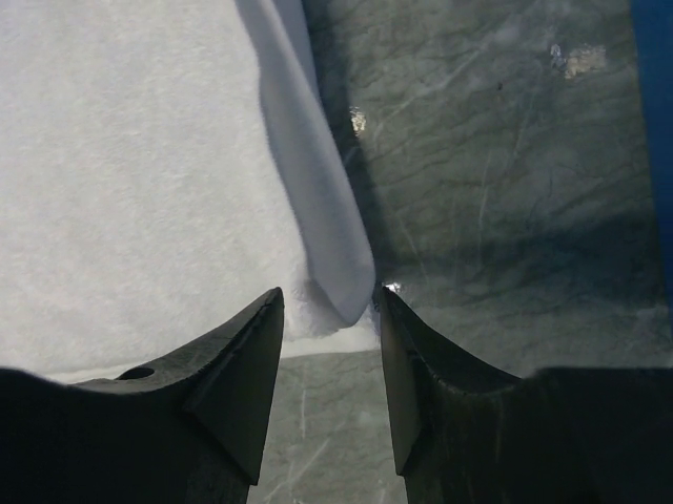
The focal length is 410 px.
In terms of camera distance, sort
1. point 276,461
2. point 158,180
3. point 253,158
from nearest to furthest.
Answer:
point 253,158
point 158,180
point 276,461

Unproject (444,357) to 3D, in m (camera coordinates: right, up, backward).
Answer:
(0.021, -0.022, -0.086)

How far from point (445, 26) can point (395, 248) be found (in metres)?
0.09

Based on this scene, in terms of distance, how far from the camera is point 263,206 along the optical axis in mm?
167

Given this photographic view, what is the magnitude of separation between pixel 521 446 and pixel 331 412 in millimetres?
197

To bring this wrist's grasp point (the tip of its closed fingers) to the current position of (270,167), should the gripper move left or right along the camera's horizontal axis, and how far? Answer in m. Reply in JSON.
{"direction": "left", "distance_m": 0.023}

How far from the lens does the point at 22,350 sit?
23.5 centimetres

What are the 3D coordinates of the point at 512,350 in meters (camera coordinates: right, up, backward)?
(0.075, -0.045, -0.183)

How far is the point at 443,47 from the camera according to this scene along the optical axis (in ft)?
0.53

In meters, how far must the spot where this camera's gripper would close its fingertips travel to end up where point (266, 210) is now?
0.05

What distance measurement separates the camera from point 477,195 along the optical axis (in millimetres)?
172

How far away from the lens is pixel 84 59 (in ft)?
0.60

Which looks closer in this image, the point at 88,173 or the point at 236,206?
the point at 236,206

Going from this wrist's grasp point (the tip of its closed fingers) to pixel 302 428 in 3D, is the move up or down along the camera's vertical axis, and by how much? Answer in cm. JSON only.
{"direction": "down", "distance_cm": 8.1}

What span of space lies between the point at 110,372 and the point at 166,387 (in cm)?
19.0

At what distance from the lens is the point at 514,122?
0.528ft

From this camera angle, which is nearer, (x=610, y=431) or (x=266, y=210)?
(x=610, y=431)

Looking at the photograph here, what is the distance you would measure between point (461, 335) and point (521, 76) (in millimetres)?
111

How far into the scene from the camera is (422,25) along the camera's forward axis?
6.38 inches

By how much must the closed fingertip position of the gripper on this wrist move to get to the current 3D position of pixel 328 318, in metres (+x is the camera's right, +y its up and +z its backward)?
(-0.001, -0.009, -0.019)

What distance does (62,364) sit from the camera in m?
0.23

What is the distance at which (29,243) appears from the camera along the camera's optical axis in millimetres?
218

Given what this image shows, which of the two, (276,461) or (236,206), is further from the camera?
(276,461)

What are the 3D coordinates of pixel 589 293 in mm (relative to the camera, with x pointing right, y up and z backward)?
(100, -18, -168)

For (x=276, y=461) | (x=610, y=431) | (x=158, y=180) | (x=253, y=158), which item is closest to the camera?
(x=610, y=431)

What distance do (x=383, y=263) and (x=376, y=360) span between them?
0.05 metres

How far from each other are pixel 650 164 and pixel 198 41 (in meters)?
0.18
